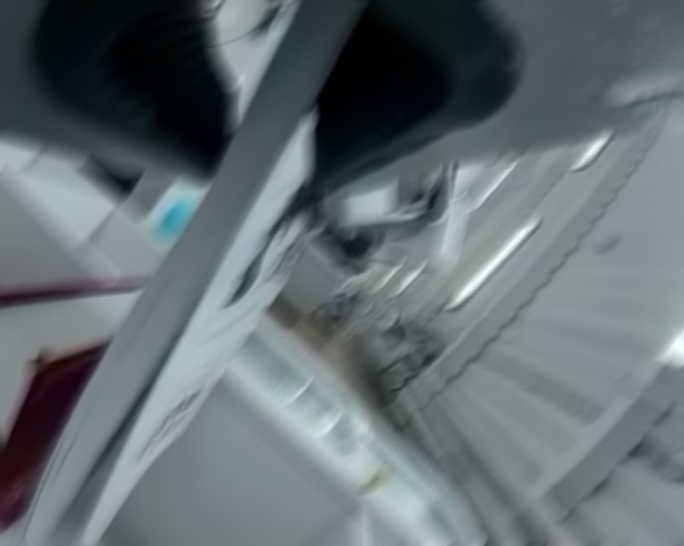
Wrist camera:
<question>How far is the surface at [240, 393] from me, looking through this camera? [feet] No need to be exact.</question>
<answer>1 foot</answer>
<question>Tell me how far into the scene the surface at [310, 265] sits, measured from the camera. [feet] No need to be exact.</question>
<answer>9 feet</answer>
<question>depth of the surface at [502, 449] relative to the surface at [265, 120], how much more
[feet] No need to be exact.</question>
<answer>6 feet</answer>
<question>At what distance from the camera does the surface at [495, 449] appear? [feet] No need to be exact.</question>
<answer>5 feet</answer>
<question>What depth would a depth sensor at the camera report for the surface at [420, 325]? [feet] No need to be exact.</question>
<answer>13 feet</answer>
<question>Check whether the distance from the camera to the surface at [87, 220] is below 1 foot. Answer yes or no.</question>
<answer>no</answer>
